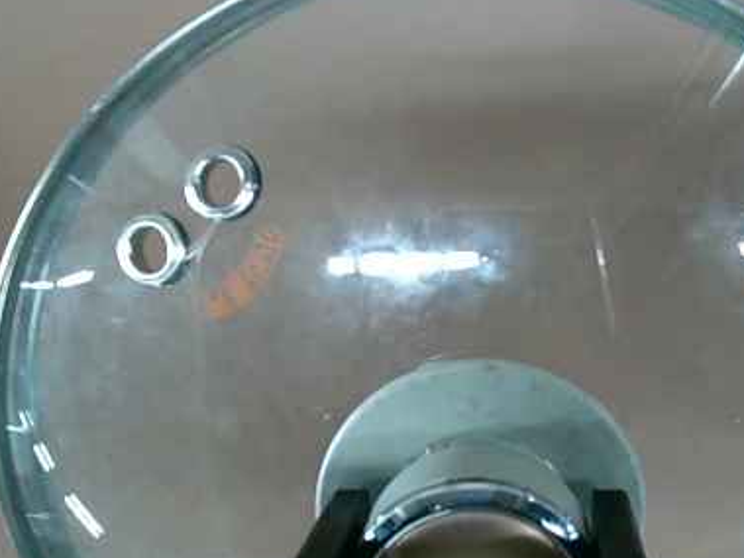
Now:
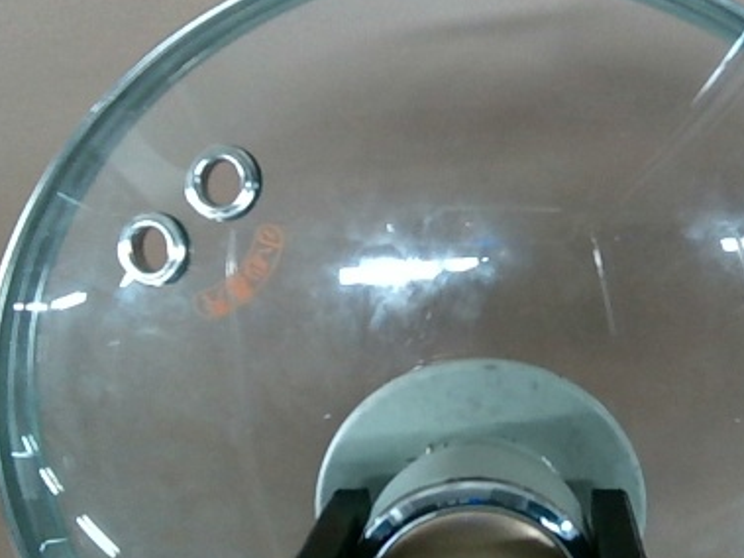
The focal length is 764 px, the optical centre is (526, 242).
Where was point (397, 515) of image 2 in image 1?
moved
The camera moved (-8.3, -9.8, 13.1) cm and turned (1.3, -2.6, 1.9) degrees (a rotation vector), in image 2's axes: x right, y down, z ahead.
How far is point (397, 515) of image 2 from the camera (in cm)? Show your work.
In image 1: it moved, so can't triangulate
Estimated depth: about 13.7 cm
